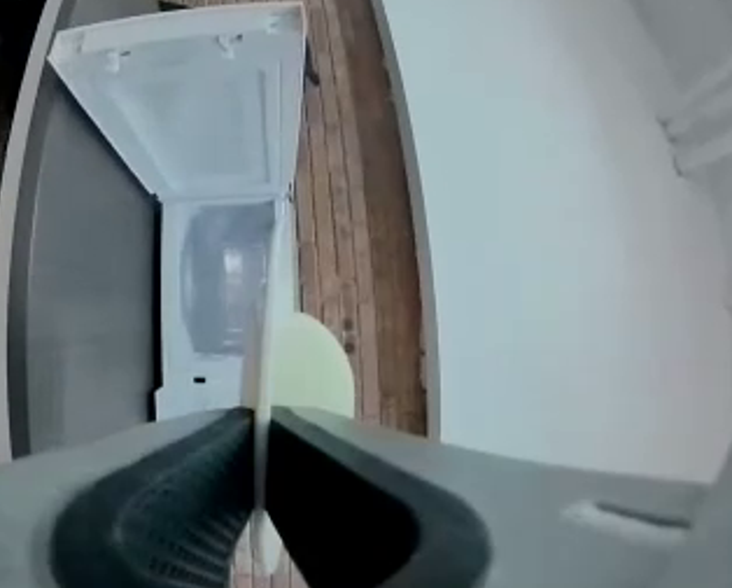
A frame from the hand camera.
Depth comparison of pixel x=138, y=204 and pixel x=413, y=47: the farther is pixel x=413, y=47.
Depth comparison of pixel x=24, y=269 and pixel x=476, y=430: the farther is pixel x=476, y=430.
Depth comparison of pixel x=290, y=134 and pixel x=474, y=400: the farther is pixel x=474, y=400.
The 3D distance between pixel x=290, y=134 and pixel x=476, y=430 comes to 102.0 cm.
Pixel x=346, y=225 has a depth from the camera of 113.3 cm.
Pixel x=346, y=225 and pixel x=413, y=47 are 70.0 cm apart.
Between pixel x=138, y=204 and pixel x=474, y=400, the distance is 103.5 cm.
